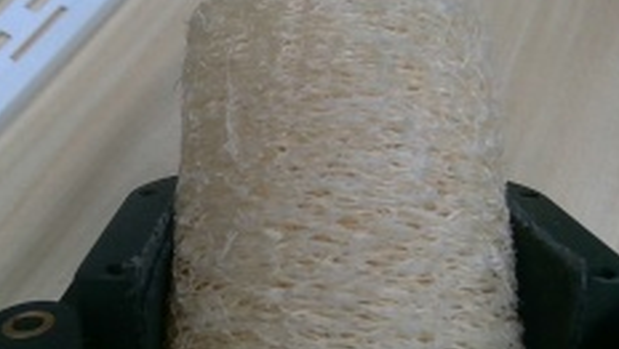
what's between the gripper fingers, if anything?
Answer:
a pale beige loofah sponge
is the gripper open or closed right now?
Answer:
It's open, with the two black fingers spread wide apart.
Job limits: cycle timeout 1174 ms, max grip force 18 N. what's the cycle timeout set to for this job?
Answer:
1174 ms
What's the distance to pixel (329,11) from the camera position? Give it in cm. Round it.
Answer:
7 centimetres
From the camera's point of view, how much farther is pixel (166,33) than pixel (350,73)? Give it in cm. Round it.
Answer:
10 centimetres
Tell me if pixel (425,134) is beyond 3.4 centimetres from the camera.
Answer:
Yes
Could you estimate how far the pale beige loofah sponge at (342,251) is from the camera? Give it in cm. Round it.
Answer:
6 centimetres
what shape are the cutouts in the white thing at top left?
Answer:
They're long, narrow slots.
